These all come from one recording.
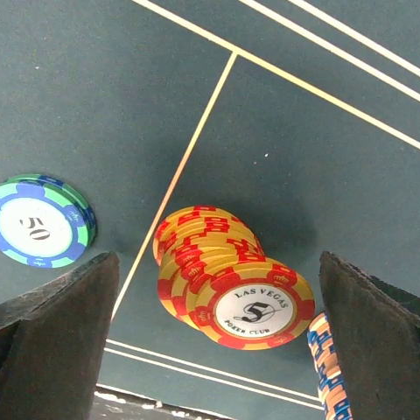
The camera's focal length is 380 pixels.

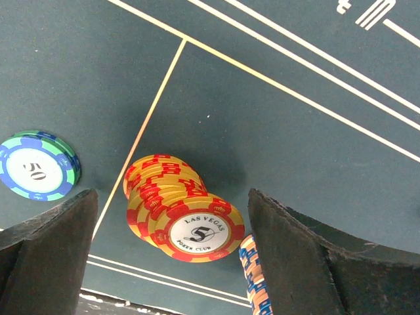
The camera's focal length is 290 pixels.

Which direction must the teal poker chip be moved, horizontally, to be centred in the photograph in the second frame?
right
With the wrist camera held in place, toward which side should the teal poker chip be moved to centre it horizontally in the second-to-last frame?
right
